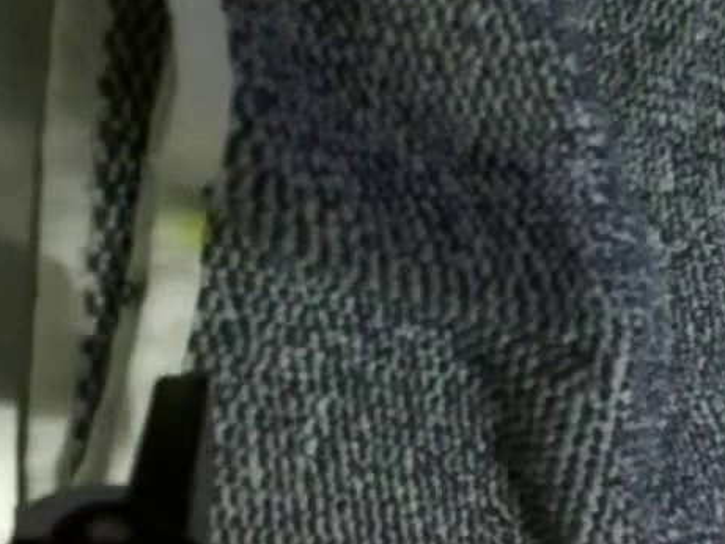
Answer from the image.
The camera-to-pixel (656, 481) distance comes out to 22 centimetres.
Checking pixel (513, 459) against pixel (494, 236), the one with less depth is pixel (494, 236).
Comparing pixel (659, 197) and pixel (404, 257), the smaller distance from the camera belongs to pixel (404, 257).
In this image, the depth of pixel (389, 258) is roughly 17 centimetres.
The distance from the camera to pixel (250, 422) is 17 centimetres.
